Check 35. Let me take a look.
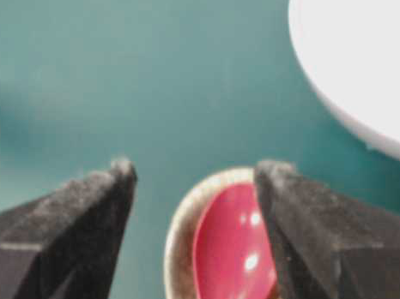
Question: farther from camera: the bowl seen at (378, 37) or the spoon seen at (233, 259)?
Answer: The bowl is farther.

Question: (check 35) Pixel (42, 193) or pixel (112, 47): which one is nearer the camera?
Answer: Pixel (42, 193) sits closer.

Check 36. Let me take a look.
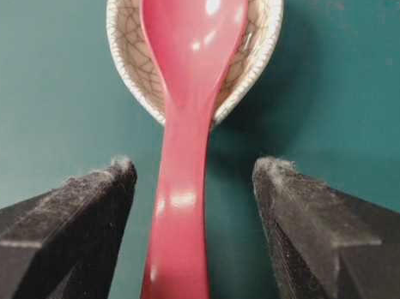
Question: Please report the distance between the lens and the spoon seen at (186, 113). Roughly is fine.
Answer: It's roughly 0.17 metres from the lens.

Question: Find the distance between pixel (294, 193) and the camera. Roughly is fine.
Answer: 0.13 metres.

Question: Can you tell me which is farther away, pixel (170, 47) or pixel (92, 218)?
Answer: Pixel (170, 47) is the more distant one.

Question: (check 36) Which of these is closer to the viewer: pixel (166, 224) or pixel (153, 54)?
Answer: Looks like pixel (166, 224).

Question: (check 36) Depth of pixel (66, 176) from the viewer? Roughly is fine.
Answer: Roughly 0.19 metres from the viewpoint.

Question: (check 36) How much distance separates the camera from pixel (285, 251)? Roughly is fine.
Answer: 0.13 metres from the camera.

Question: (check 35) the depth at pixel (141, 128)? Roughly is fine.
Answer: Roughly 0.29 metres.

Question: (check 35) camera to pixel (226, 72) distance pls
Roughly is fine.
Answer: It's roughly 0.30 metres from the lens.

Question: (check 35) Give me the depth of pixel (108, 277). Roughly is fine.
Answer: Looks like 0.13 metres.

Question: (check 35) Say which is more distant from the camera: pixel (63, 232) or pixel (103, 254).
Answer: Looks like pixel (103, 254).

